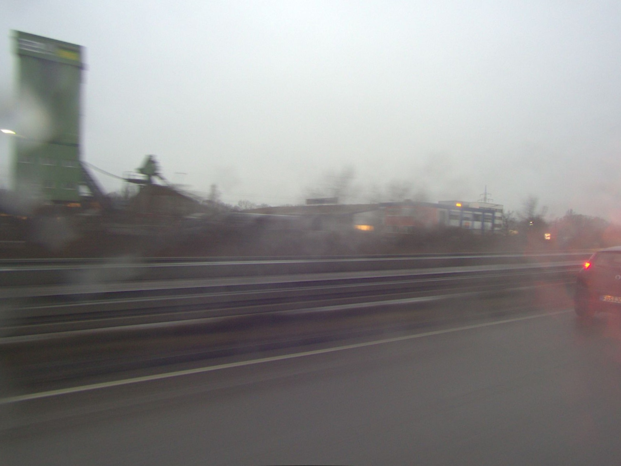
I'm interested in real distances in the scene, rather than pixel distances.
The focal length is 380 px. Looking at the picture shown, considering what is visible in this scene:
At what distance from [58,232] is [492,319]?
1774 cm

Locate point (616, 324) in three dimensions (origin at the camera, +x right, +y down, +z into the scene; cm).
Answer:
(461, 132, 575)

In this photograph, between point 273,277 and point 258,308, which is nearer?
point 258,308

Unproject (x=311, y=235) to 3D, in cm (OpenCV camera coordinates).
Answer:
(10, 18, 2400)

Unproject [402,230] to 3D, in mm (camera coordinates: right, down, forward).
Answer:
(8179, -179, 34096)

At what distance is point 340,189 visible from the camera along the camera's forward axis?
2974cm

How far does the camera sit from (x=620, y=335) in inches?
227

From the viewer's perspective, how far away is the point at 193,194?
2553 cm

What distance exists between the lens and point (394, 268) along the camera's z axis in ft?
25.1

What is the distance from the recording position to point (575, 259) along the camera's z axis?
20.4ft

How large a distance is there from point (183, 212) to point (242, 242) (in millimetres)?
4507

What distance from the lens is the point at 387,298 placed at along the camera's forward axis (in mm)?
7592

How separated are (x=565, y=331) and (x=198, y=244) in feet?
60.1

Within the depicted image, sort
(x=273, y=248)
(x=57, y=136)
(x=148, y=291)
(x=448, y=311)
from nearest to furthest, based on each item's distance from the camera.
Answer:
(x=148, y=291)
(x=448, y=311)
(x=273, y=248)
(x=57, y=136)

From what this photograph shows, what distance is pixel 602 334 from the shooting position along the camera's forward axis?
5860 mm

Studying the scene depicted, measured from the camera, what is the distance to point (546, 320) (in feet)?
21.5

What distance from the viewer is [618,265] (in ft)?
19.8

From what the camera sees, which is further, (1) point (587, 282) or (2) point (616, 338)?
(1) point (587, 282)

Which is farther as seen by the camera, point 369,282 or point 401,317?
point 369,282

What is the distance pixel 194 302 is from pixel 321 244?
61.0 feet

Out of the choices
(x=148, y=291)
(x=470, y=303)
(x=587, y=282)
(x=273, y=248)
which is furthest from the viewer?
(x=273, y=248)

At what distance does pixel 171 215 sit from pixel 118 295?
56.9 ft

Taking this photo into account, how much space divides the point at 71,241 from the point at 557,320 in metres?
18.3
